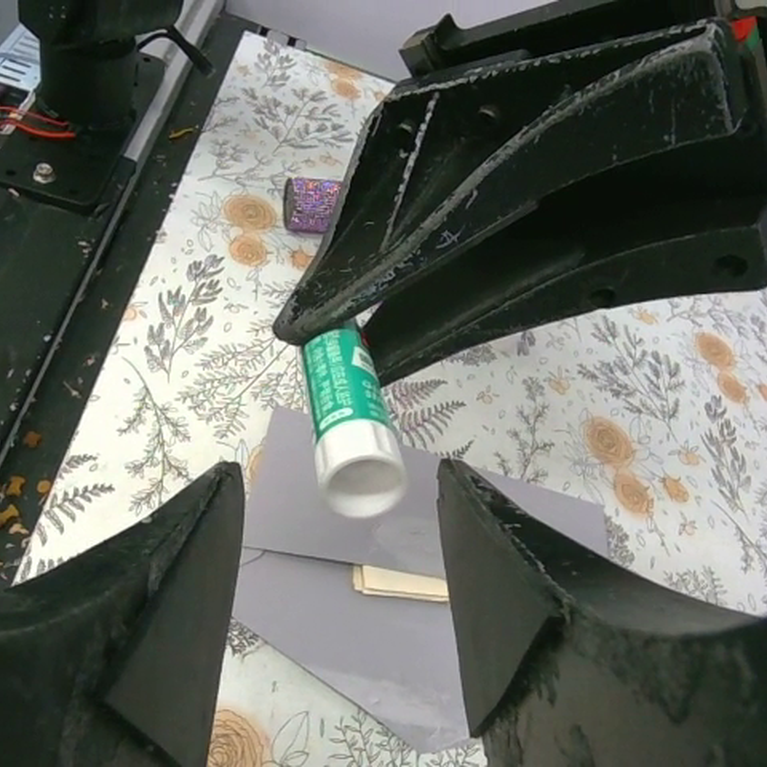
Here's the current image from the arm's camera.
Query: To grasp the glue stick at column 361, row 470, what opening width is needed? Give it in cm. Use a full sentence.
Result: From the image, the width of the glue stick at column 361, row 470 is estimated at 1.7 centimetres.
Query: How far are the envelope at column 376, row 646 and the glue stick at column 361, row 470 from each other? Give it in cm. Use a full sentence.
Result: The envelope at column 376, row 646 and the glue stick at column 361, row 470 sit about 22.6 centimetres from each other.
